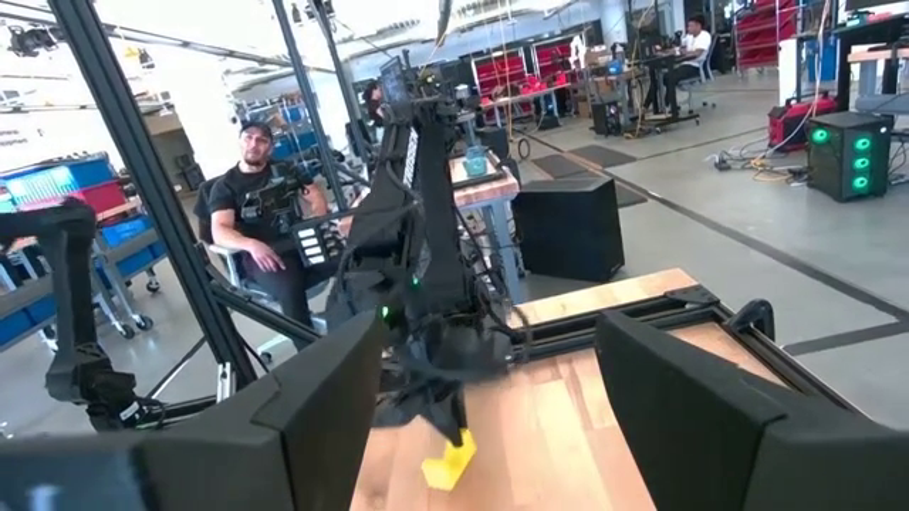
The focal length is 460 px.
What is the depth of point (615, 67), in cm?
520.3
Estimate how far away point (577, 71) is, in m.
5.328
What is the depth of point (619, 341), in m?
0.095
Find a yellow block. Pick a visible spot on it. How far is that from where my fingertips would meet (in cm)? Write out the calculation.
Where the fingertips would meet: pixel (498, 330), depth ≈ 10.9 cm
Yellow block: pixel (443, 470), depth ≈ 51.2 cm
Forward = object depth − fingertip depth = 51.2 − 10.9 = 40.3 cm
Right of the fingertips ≈ -2.1 cm
Down from the fingertips ≈ 22.6 cm
Straight-line distance = √(forward² + right² + down²) = √(40.3² + (-2.1)² + 22.6²) = 46.3 cm
